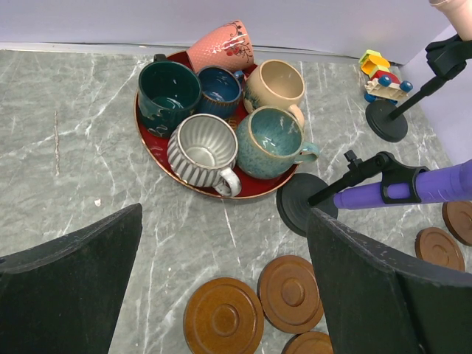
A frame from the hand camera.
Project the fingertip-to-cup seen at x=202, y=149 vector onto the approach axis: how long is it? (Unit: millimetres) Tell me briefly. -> Roughly 246 mm ahead of the tips.
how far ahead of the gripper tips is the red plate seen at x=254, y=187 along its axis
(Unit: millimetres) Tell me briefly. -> Estimated 210 mm.
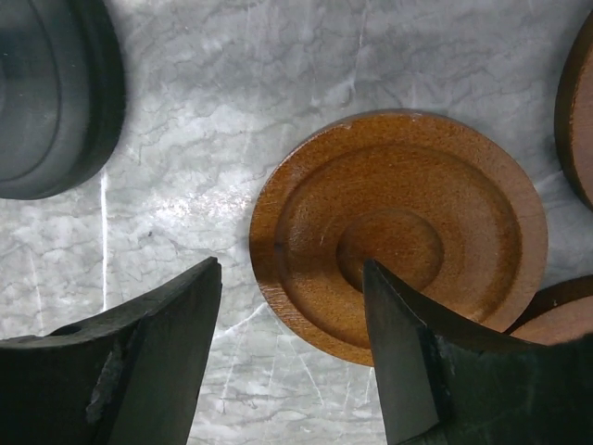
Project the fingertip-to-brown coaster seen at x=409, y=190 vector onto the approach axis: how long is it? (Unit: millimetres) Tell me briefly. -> Roughly 10 mm ahead of the tips.
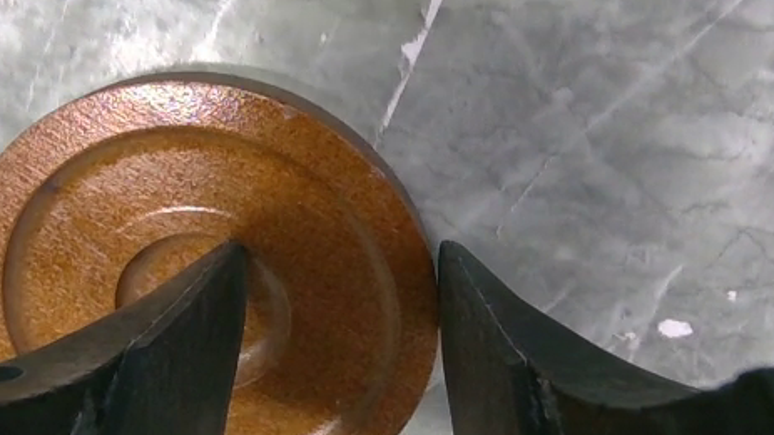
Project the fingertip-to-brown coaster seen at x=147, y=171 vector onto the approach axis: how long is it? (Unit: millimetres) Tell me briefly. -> Roughly 13 mm ahead of the tips.
